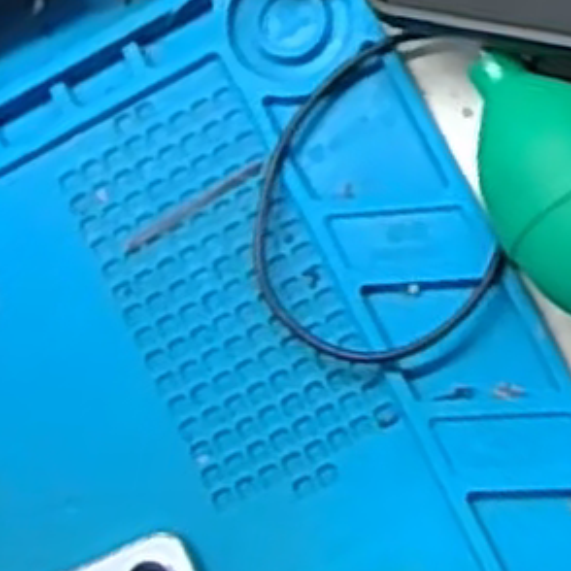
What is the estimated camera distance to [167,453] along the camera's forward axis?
1.439ft

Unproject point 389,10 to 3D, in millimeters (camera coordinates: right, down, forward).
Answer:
(31, -82, 411)

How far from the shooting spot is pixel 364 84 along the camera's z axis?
436mm

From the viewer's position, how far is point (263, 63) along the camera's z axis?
1.456ft

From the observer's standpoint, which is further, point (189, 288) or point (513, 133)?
point (189, 288)

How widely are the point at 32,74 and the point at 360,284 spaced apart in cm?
13.0

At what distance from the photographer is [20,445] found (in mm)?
455

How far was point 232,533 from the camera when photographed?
0.430 metres

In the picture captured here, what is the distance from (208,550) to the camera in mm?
431

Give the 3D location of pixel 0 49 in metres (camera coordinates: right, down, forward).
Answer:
(-0.093, -0.077, 0.464)

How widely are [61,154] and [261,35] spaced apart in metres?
0.076

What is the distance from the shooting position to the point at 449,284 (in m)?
0.420

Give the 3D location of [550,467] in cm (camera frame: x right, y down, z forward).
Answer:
(8.0, 5.5, 40.7)

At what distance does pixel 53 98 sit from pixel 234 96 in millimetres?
60

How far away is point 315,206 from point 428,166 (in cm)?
3.8

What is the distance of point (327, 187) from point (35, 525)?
14.7 centimetres

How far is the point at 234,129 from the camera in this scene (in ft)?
1.456

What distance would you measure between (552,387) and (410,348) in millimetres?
45

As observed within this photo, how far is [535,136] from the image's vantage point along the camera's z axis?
0.385 metres
